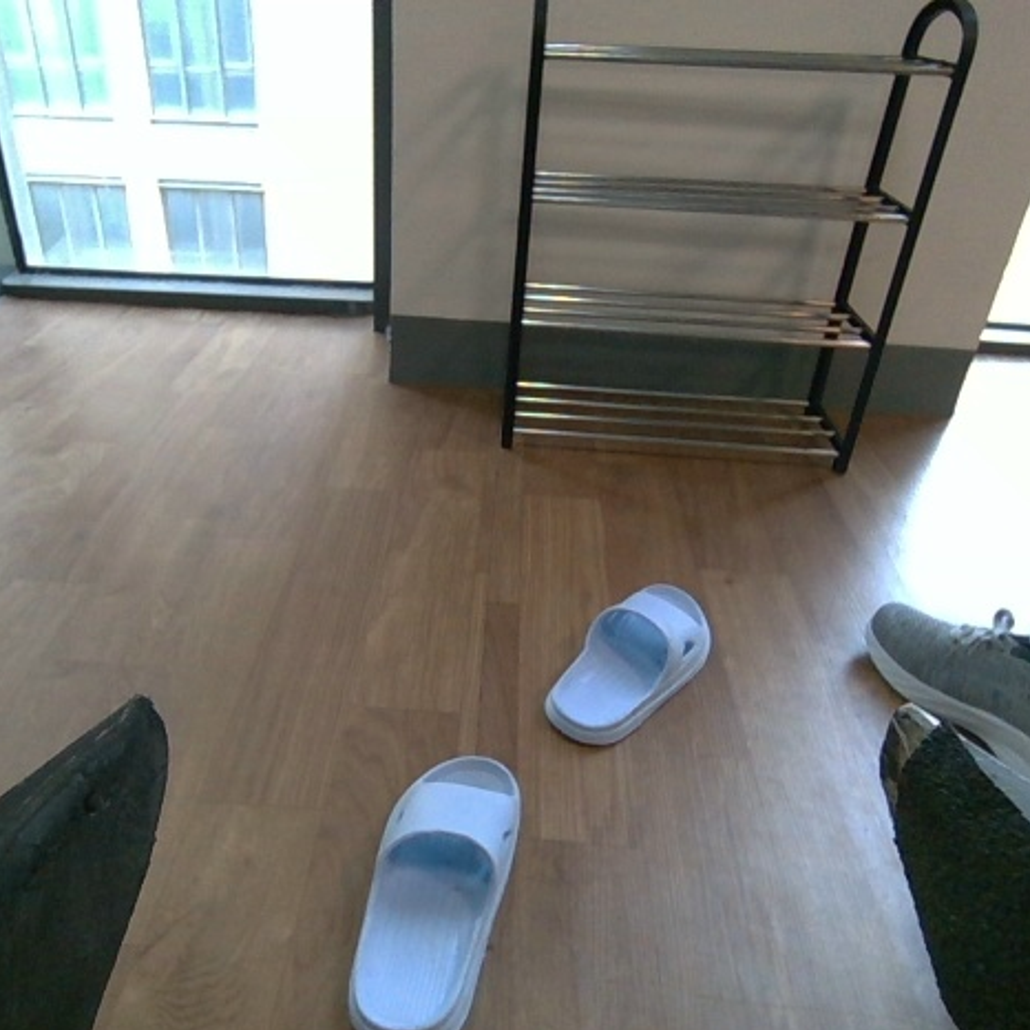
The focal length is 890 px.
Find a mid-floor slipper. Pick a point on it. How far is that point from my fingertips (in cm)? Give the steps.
Where the fingertips would meet: pixel (512, 727), depth ≈ 10.2 cm
Mid-floor slipper: pixel (449, 838), depth ≈ 63.5 cm
Forward = object depth - fingertip depth = 63.5 - 10.2 = 53.3 cm
Right of the fingertips ≈ 0.1 cm
Down from the fingertips ≈ 19.3 cm
Total distance = √(forward² + right² + down²) = √(53.3² + 0.1² + 19.3²) = 56.7 cm
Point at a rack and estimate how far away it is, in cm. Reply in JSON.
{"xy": [542, 410], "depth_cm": 139.9}
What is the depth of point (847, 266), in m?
1.320
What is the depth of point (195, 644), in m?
0.903
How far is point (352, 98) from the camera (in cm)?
190.4
